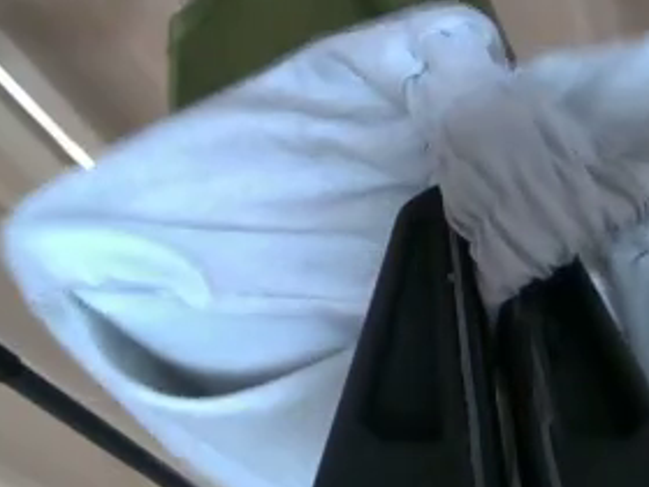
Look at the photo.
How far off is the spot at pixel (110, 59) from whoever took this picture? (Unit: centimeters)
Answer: 81.8 centimeters.
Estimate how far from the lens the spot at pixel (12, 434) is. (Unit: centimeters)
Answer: 109.1 centimeters.
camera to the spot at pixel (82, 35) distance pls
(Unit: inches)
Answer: 31.1 inches.
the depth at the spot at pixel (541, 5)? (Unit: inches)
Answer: 36.6 inches.
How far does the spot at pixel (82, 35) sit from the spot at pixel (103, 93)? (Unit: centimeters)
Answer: 6.1 centimeters.
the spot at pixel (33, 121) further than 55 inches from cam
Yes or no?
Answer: No.
